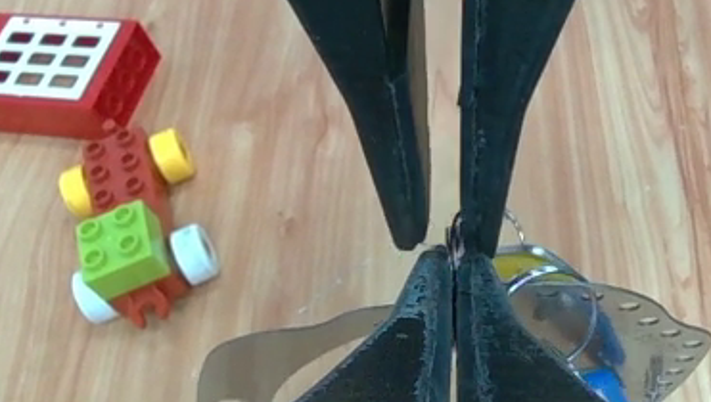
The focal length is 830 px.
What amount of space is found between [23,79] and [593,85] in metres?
0.306

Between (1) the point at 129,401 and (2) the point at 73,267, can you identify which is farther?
(2) the point at 73,267

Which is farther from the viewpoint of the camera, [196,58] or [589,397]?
[196,58]

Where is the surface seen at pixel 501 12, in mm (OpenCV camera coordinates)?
(19, -25, 107)

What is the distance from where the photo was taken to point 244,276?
16.16 inches

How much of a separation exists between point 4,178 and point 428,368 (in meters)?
0.440

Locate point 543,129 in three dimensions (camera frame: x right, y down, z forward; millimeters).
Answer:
(96, -36, 412)

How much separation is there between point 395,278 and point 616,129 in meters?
0.132

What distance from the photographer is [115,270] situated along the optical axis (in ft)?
1.227

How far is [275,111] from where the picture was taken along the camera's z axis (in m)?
0.461

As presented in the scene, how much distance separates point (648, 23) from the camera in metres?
0.430

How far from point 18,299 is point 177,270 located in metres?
0.097

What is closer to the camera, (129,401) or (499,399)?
(499,399)

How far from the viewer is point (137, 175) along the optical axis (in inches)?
16.59

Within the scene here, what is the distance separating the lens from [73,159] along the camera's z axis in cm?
47.8

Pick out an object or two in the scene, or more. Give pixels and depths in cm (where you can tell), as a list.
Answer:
- keyring (650, 341)
- green-yellow-red toy car (133, 249): 37.3 cm
- white grid (50, 71): 47.2 cm

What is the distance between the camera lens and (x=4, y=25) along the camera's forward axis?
1.650 feet

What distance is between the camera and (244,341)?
38.2cm
